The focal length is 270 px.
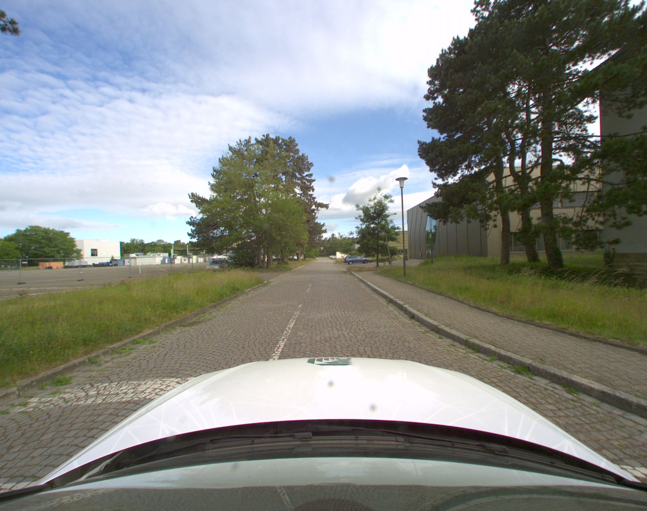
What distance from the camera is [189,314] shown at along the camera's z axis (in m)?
7.86

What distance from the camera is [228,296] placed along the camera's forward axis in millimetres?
11203

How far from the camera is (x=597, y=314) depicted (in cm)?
478

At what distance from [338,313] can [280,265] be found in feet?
98.0

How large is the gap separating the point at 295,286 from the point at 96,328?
369 inches

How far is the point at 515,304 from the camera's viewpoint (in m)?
6.33

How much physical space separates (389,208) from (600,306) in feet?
67.1

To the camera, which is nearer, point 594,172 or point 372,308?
point 372,308

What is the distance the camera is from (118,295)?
9.75 m

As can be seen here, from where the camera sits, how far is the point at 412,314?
6.89 metres

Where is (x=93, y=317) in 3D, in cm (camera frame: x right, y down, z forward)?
(-542, 144, 643)

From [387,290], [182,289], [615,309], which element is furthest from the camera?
[387,290]

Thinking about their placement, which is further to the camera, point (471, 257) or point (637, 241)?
point (471, 257)

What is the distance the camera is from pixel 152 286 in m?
10.8

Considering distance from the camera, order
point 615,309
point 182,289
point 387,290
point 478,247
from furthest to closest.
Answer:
point 478,247, point 387,290, point 182,289, point 615,309

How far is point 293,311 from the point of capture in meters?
7.56

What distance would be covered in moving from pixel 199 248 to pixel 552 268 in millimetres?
34298

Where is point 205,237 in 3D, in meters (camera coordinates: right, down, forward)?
(-15.06, -2.32, 34.77)

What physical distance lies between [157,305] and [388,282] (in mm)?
10264

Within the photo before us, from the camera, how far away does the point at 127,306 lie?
796cm

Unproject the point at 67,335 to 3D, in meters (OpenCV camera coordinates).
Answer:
(-4.49, 1.38, 4.79)

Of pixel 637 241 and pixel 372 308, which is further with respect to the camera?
pixel 637 241

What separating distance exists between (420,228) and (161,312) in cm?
4706
